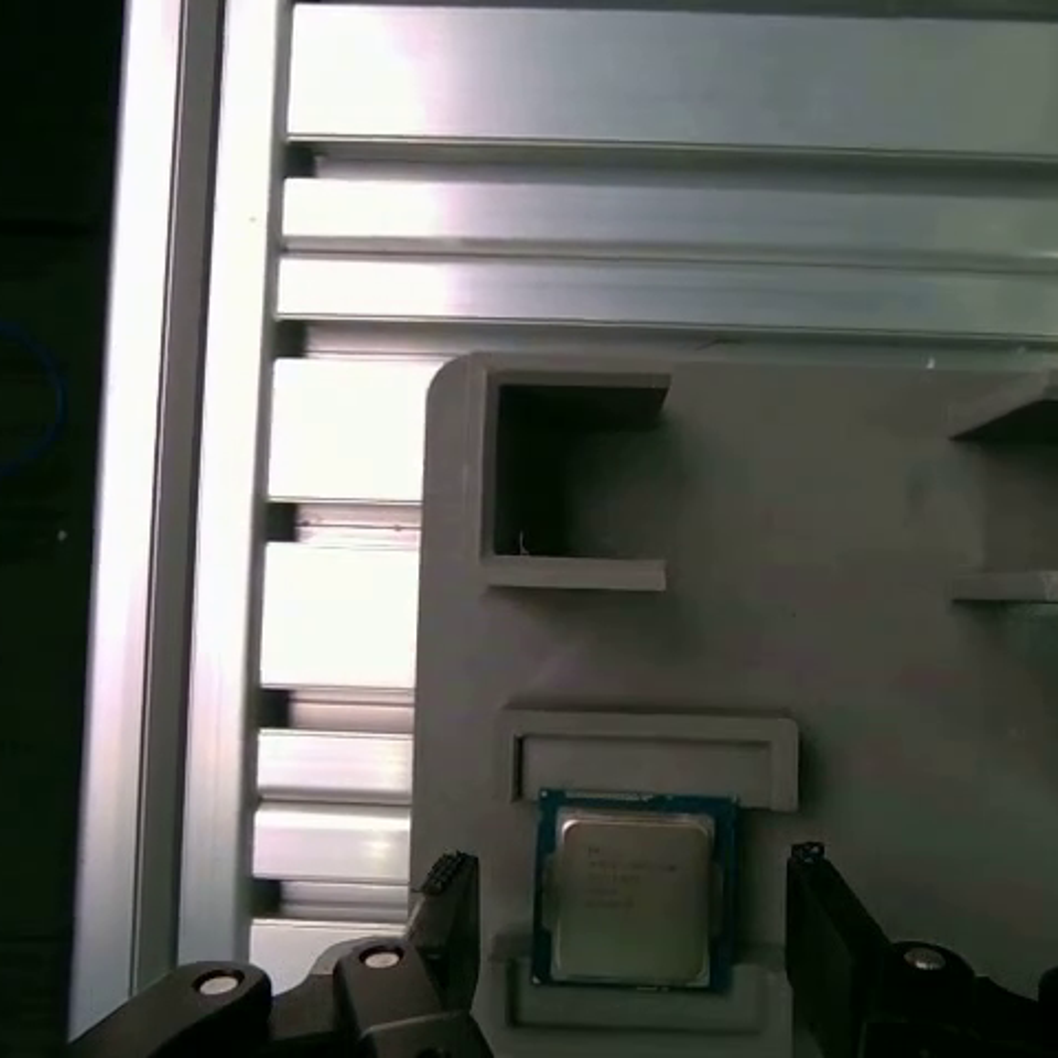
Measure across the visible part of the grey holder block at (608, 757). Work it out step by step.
Actual span ~ 5.6 cm
Edges: (504, 754), (797, 763)
Span in pixels = sqrt((797 - 504)**2 + (763 - 754)**2) = 293 px
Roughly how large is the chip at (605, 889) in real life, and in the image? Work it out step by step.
Actual span ~ 3.7 cm
Edges: (535, 887), (729, 895)
Span in pixels = sqrt((729 - 535)**2 + (895 - 887)**2) = 194 px
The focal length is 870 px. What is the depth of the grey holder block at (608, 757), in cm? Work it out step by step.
Depth = focal length * actual span / span in pixels = 870 * 5.6 / 293 = 16.6 cm
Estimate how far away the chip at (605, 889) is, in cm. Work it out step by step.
Depth = focal length * actual span / span in pixels = 870 * 3.7 / 194 = 16.6 cm
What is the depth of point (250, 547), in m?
0.19
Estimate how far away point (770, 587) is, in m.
0.18
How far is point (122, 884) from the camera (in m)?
0.18
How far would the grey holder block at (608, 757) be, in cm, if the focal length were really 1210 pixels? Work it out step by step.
Depth = focal length * actual span / span in pixels = 1210 * 5.6 / 293 = 23.1 cm
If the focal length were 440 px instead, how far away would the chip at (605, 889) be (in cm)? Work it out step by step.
Depth = focal length * actual span / span in pixels = 440 * 3.7 / 194 = 8.4 cm
